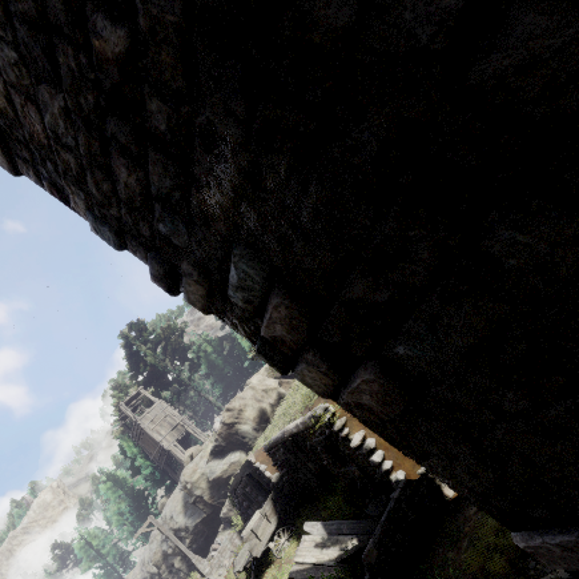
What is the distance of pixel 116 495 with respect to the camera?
2006 inches

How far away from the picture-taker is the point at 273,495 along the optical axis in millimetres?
16846

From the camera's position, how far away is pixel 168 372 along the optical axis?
1731 inches

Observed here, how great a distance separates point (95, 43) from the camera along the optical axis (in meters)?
2.55

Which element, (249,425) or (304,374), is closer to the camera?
(304,374)

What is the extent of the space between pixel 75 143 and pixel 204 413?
6898 cm

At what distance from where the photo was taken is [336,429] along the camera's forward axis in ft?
32.1

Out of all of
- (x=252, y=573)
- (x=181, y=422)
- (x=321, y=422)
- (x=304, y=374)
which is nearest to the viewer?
(x=304, y=374)

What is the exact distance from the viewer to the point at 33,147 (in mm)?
3904

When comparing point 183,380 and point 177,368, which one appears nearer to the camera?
point 183,380

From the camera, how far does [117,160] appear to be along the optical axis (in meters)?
3.23

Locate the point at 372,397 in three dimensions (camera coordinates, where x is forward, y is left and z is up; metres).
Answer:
(3.26, -0.60, -0.82)

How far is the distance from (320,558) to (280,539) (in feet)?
18.8

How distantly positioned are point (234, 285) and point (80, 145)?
175cm

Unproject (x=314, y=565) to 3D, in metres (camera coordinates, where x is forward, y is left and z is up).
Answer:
(10.41, -0.58, -6.87)

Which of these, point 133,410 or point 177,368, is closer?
point 133,410

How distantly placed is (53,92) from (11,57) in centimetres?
46

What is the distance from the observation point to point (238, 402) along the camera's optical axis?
2840 cm

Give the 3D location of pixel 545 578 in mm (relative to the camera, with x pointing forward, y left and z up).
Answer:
(5754, -3238, -3738)

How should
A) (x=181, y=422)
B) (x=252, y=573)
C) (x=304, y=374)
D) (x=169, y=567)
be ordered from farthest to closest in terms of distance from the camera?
(x=181, y=422)
(x=169, y=567)
(x=252, y=573)
(x=304, y=374)

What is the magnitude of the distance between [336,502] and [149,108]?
13.0 m

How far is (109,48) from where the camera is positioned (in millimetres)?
2508

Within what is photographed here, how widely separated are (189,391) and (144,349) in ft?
60.7
